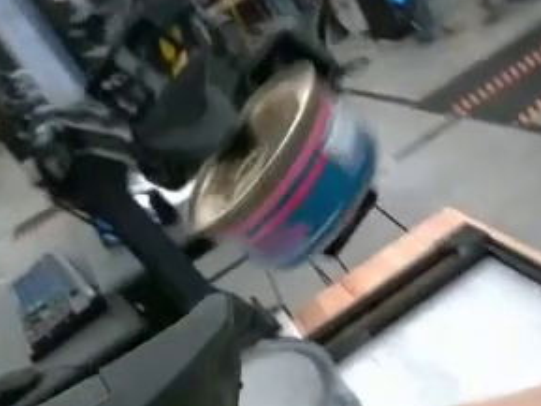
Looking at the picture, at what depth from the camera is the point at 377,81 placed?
4570mm

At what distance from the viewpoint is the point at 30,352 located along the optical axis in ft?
3.613

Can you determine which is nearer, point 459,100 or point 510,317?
point 510,317

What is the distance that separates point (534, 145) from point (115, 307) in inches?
88.04

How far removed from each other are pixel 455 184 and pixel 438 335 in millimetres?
2161

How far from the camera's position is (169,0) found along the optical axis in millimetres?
357

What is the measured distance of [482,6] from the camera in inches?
190.11

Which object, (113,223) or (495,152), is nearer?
(113,223)

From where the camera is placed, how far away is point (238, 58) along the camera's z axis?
34.8 centimetres

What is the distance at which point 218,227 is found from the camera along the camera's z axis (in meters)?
0.263

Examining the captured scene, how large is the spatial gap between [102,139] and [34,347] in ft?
1.875

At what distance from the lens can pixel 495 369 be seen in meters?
0.644

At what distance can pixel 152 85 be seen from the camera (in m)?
0.364

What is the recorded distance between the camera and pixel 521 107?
3.066m

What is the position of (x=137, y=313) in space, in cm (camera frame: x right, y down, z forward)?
(-22.3, 19.0, 106.8)

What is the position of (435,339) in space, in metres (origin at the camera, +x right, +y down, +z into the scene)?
(0.206, 0.170, 0.730)

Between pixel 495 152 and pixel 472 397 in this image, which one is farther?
pixel 495 152

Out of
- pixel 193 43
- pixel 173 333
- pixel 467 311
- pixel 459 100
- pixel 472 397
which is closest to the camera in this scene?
pixel 173 333

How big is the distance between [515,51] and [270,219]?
12.894 ft

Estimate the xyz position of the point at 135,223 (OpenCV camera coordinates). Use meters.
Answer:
(-0.156, 0.025, 0.743)

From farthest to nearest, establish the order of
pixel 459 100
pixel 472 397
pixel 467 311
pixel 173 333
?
pixel 459 100 → pixel 467 311 → pixel 472 397 → pixel 173 333

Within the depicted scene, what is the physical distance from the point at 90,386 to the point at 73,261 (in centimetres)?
132.8

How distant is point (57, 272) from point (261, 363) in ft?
3.745
